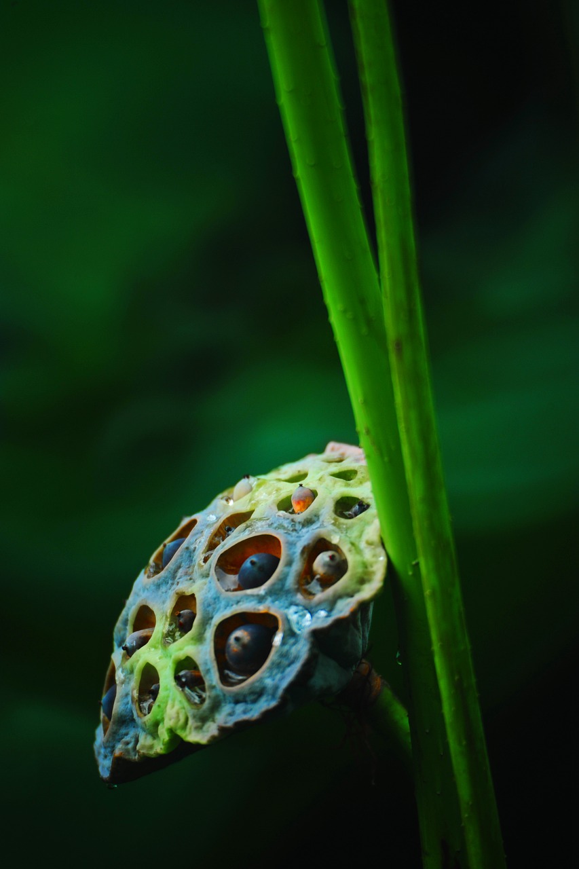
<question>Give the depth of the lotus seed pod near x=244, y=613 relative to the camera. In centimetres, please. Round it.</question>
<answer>22 cm.</answer>
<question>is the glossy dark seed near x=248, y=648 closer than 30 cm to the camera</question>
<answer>yes</answer>
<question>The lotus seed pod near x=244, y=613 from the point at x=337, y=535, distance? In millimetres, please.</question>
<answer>Looks like 28 mm.</answer>
